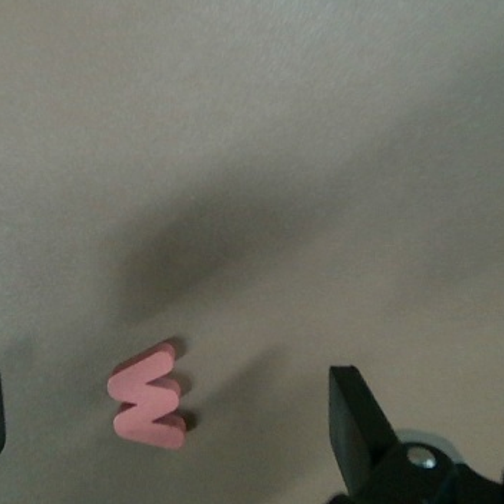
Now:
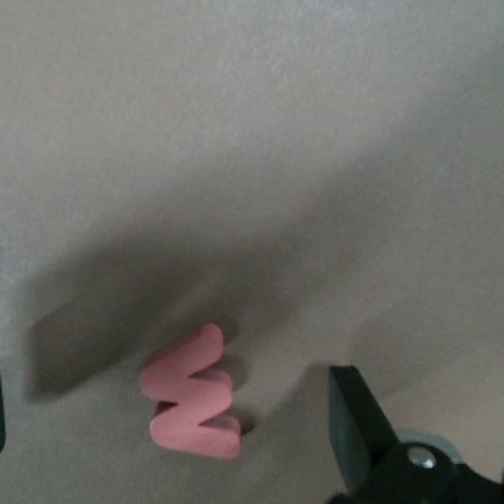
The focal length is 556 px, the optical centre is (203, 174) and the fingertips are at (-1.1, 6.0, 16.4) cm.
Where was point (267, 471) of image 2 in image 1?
[204, 460]
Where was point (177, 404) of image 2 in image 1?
[136, 405]
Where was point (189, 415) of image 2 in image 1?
[145, 414]
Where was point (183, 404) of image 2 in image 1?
[141, 405]
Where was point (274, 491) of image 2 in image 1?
[209, 476]
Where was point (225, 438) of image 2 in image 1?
[172, 433]
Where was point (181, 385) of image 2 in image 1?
[139, 390]
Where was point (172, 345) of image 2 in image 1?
[134, 358]
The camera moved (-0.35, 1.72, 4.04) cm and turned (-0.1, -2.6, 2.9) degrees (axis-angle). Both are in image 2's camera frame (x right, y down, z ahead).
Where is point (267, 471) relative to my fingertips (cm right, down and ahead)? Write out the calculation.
Same point in image 1: (204, 460)
Lens distortion: small
Corrected for the turn = (204, 460) rotated by (0.1, 2.6, -2.9) degrees = (244, 458)
Disparity in x = 244 − 267 = -23 px
Pixels from centre = 244 − 203 = 41 px
Depth = (focal length × move right − pixels from centre × move ahead) / disparity = (556 × (-0.35) − 41 × 4.04) / (-23) = (-194.6 − 165.64) / (-23) = -360.24 / (-23) = 15.7 cm
Right of the camera = (x − centre x) × depth / focal length = (267 − 203) × 15.7 / 556 = 1.8 cm
Down from the camera = (y − centre y) × depth / focal length = (471 − 174) × 15.7 / 556 = 8.4 cm
From the fingertips = (right, down, depth) − fingertips = (1.8, 8.4, 15.7) − (-1.1, 6.0, 16.4) = (2.9, 2.4, -0.7) cm
Between the fingers? no
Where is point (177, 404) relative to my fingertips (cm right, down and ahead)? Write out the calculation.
Same point in image 1: (136, 405)
Lens distortion: small
Corrected for the turn = (136, 405) rotated by (0.1, 2.6, -2.9) degrees = (173, 405)
Disparity in x = 173 − 177 = -4 px, too small to triangulate
Depth by eye ≈ 14.8 cm
Right of the camera = (x − centre x) × depth / focal length = (177 − 203) × 14.8 / 556 = -0.7 cm
Down from the camera = (y − centre y) × depth / focal length = (404 − 174) × 14.8 / 556 = 6.1 cm
From the fingertips = (right, down, depth) − fingertips = (-0.7, 6.1, 14.8) − (-1.1, 6.0, 16.4) = (0.4, 0.1, -1.6) cm
Between the fingers? yes
